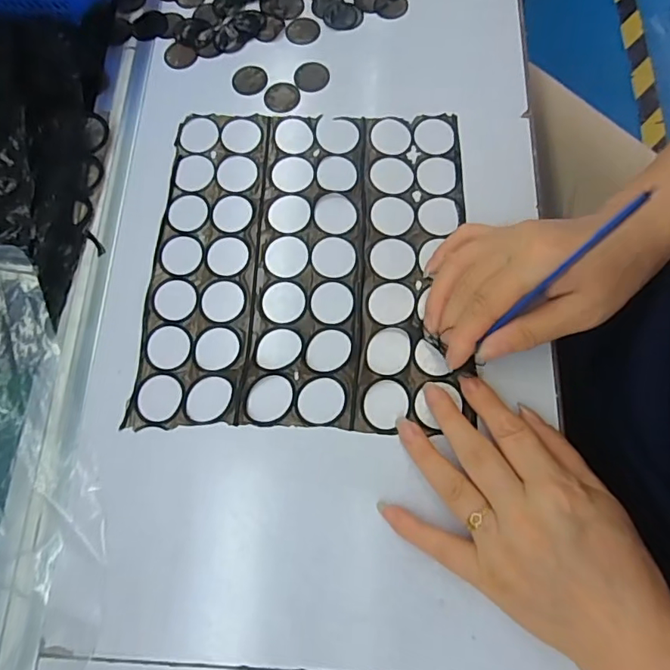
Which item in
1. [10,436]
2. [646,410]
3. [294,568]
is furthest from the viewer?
[294,568]

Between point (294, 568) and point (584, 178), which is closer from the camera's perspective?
point (294, 568)

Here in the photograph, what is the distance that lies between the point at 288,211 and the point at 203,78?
138mm

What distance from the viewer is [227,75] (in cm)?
39.8

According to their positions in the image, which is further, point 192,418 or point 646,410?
point 192,418

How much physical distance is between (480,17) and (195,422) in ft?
1.25

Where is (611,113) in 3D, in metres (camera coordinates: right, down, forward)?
(0.628, -0.510, 1.151)

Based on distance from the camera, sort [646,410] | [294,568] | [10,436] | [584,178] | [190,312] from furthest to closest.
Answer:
[584,178], [190,312], [294,568], [646,410], [10,436]

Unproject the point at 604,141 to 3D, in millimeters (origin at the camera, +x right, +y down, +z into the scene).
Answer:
(271, -197, 511)

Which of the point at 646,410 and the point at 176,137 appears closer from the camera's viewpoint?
the point at 646,410

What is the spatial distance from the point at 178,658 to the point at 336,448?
14.2 centimetres

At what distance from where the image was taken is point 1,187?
37.4cm

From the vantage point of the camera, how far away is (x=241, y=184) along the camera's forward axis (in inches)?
14.71

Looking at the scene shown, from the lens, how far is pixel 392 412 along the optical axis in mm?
331

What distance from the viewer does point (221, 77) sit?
39.8 centimetres

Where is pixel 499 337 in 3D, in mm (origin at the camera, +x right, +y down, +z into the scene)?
(92, 0, 297)

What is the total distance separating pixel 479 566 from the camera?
0.29m

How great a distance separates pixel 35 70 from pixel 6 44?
0.04 m

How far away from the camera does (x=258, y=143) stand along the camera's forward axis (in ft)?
1.25

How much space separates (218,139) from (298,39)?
110 millimetres

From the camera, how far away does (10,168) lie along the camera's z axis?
1.233ft

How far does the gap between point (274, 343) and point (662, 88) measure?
1268mm

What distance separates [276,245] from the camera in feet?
1.19
